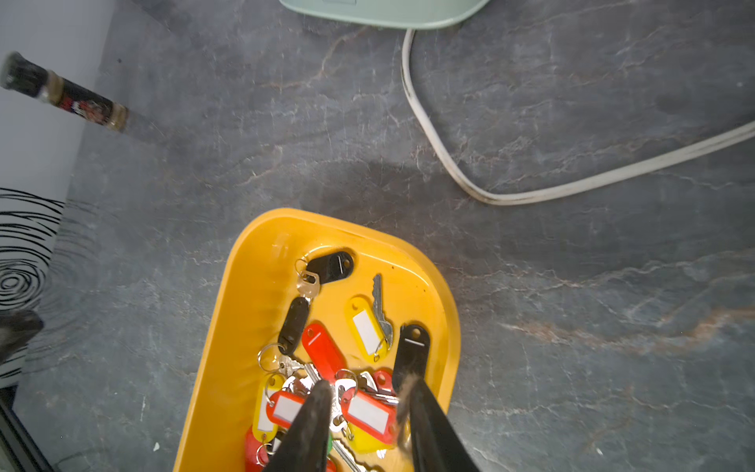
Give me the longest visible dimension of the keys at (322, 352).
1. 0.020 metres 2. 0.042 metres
2. 0.042 metres
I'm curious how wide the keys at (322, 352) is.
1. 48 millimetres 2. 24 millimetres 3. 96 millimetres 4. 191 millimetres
2. 24 millimetres
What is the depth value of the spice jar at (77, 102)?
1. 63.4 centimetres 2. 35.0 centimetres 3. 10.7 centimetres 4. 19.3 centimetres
2. 35.0 centimetres
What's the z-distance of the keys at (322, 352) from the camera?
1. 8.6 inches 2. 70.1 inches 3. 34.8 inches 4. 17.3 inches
1. 8.6 inches
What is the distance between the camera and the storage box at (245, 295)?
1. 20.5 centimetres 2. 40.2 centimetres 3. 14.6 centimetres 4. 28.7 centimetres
1. 20.5 centimetres
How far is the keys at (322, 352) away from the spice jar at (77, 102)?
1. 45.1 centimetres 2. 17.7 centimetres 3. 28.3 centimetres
1. 45.1 centimetres
